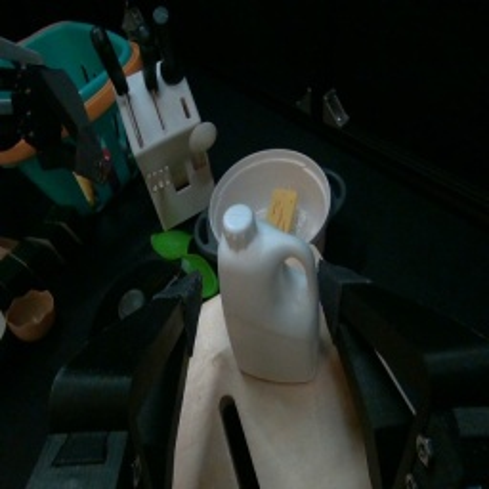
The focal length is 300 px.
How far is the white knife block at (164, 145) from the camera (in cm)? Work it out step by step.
Physical size ≈ 7.3 cm
Endpoints: (134, 157), (212, 126)
Size in pixels = √((212 - 134)² + (157 - 126)²) = 84 px
Distance from the camera = focal length × physical size / size in pixels = 300 × 7.3 / 84 = 26.1 cm
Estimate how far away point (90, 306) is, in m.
0.311
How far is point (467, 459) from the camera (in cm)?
6.4
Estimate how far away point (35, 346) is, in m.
0.297
